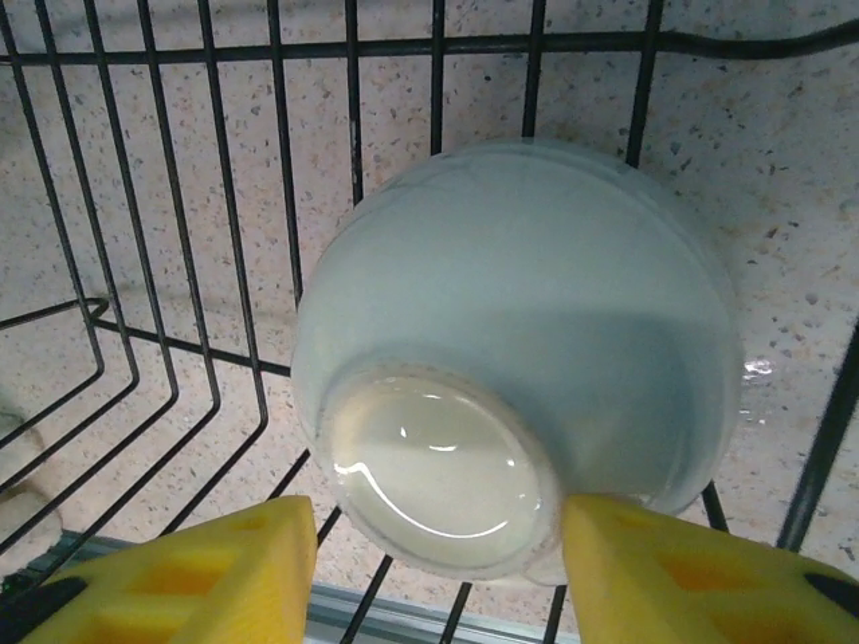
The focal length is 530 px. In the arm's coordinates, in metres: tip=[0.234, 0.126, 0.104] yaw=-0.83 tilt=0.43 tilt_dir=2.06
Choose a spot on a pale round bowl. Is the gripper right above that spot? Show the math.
Pale round bowl: at (524, 309)
Where the gripper would land: (453, 500)
Error right in the image: about 0.010 m
Error up in the image: about 0.036 m
Image right, in the arm's axes = (cos(yaw), sin(yaw)) = (cos(-0.83), sin(-0.83)) = (0.675, -0.738)
Image up, in the arm's axes = (-sin(yaw), cos(yaw)) = (0.738, 0.675)
Move = error right * image right + error up * image up = 0.010 * (0.675, -0.738) + 0.036 * (0.738, 0.675) = (0.033, 0.017) m
New position = tip + move = (0.234, 0.126) + (0.033, 0.017) = (0.267, 0.143) m
Distance to move = sqrt(0.033^2 + 0.017^2) = 0.037 m
Lined up (within 0.02 m)? 0.037 >= 0.02, so no
